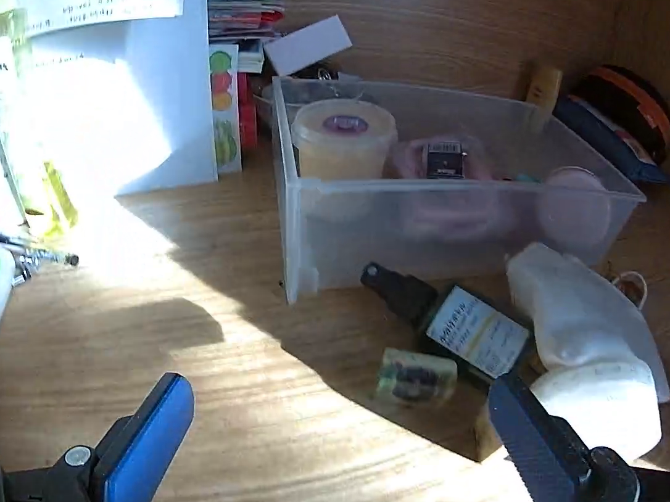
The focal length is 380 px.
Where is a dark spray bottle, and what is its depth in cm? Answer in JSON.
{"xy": [457, 322], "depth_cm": 16.3}
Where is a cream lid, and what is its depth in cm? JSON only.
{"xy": [343, 132], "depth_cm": 21.9}
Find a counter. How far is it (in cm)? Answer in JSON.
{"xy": [278, 489], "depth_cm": 13.8}
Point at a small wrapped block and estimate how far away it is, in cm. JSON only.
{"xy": [415, 376], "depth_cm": 16.0}
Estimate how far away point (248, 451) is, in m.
0.149
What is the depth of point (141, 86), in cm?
21.5
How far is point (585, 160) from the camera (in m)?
0.262
